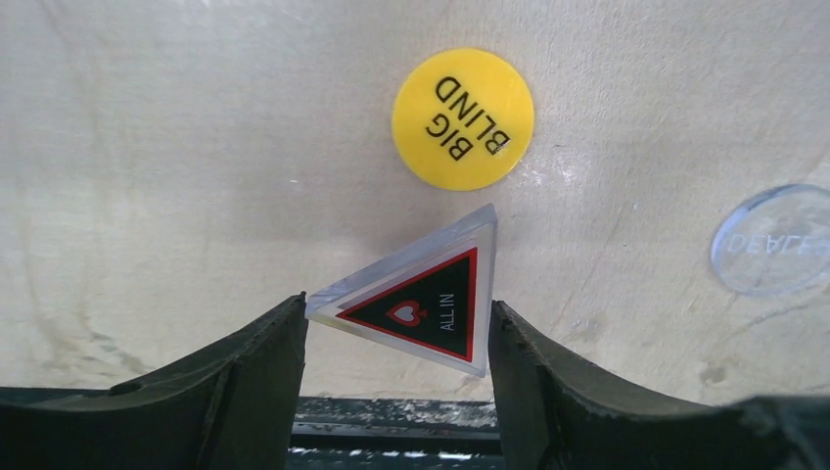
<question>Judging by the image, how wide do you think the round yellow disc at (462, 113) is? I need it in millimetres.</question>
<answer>50 millimetres</answer>
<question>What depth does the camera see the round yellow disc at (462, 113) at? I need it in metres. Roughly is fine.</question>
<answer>0.15 metres or so.</answer>
